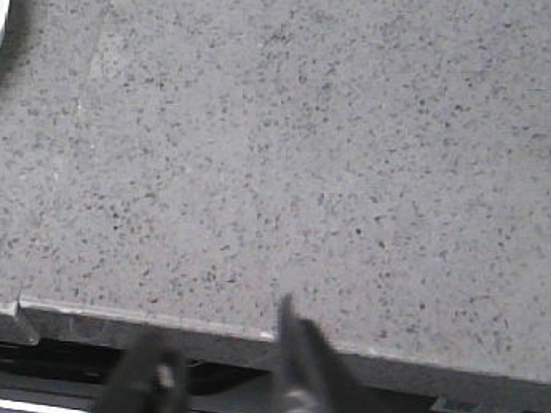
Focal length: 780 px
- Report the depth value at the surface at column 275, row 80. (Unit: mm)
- Looks like 350 mm.
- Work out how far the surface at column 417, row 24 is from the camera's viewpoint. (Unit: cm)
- I'd say 36.7 cm.
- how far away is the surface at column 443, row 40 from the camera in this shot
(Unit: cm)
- Close to 36.2 cm.
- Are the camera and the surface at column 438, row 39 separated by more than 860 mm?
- no
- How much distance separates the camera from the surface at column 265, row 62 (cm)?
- Its depth is about 35.5 cm.
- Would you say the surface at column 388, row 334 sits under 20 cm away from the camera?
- no
